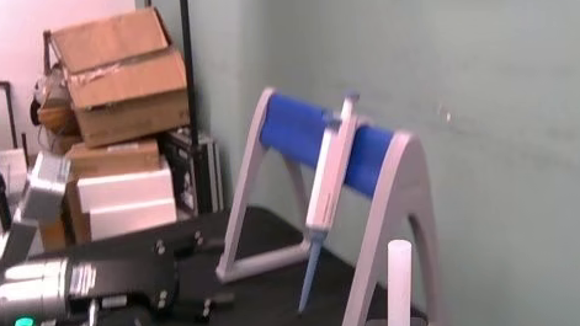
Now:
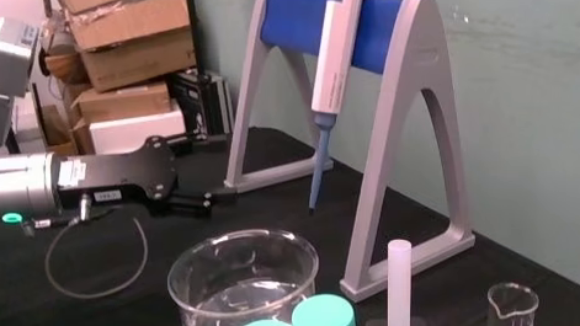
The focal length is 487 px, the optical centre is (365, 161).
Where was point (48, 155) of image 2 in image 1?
[63, 262]
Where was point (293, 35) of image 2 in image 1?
[291, 144]
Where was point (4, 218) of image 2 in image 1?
[16, 324]
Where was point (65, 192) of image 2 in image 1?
[76, 300]
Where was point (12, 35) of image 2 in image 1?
[50, 172]
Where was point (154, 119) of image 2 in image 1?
[143, 178]
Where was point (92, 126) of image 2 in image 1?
[80, 182]
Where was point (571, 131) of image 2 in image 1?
[542, 228]
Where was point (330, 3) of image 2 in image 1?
[327, 135]
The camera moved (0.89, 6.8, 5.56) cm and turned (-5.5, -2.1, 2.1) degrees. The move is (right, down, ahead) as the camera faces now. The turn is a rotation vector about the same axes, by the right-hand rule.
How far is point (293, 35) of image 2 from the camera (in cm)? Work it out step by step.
Same point in image 1: (291, 144)
Lens distortion: small
Without the rotation = (291, 144) rotated by (5.5, 2.1, -2.1) degrees = (307, 100)
Shift in y = 100 - 35 = 65 px
Pixels from centre = 100 - 161 = -61 px
Depth = (focal length · move down - pixels from centre · move ahead) / shift = (487 · 6.8 - (-61) · 5.56) / 65 = (3311.6 - (-339.16)) / 65 = 3650.76 / 65 = 56.2 cm
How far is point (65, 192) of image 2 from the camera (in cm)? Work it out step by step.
Same point in image 1: (76, 300)
Lens distortion: small
Without the rotation = (76, 300) rotated by (5.5, 2.1, -2.1) degrees = (110, 258)
Shift in y = 258 - 192 = 66 px
Pixels from centre = 258 - 161 = 97 px
Depth = (focal length · move down - pixels from centre · move ahead) / shift = (487 · 6.8 - 97 · 5.56) / 66 = (3311.6 - 539.32) / 66 = 2772.28 / 66 = 42.0 cm
